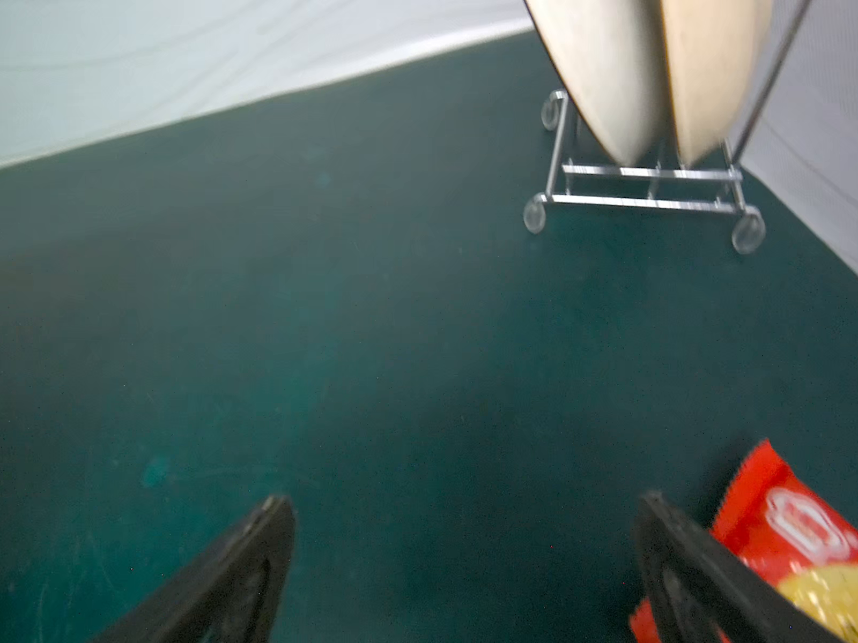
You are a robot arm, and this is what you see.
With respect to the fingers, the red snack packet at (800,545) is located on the right.
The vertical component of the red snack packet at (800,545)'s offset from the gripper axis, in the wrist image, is 0.036 metres down.
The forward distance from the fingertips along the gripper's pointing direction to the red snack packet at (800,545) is 0.018 metres.
